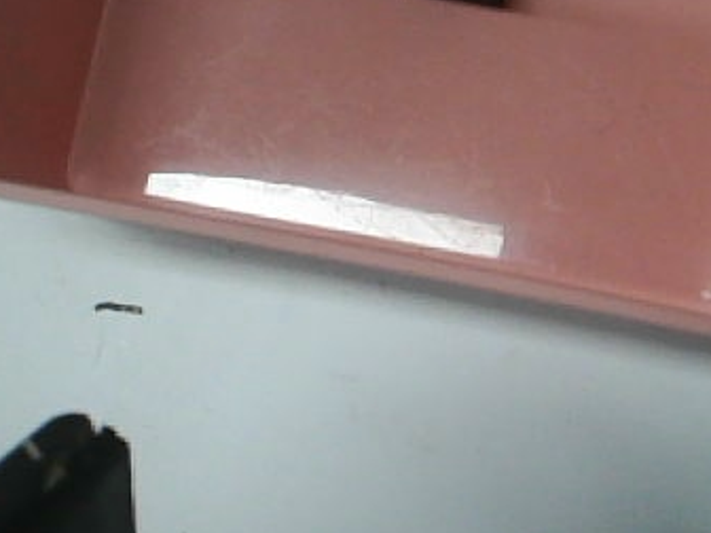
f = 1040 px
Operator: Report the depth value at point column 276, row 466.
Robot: approx. 32.6cm
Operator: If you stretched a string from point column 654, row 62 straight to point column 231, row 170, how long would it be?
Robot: approx. 13.9cm
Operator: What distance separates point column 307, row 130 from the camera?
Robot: approx. 33.0cm
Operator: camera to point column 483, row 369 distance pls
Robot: approx. 32.2cm
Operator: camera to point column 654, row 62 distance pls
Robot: approx. 32.4cm
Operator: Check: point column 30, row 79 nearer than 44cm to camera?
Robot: yep
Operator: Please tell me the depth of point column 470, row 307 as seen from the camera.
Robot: approx. 32.4cm
